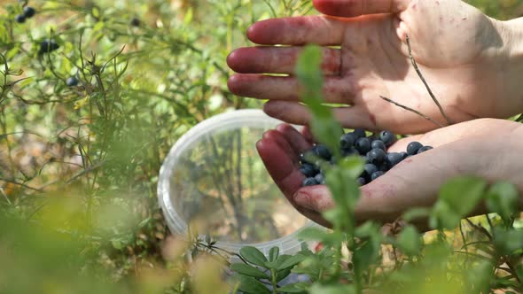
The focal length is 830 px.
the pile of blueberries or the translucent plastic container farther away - The translucent plastic container
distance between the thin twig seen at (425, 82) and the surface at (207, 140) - 16.8 cm
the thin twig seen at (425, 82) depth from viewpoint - 50.8 cm
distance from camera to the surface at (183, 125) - 60.6 cm
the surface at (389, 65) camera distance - 57.4 cm
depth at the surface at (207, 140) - 59.5 cm
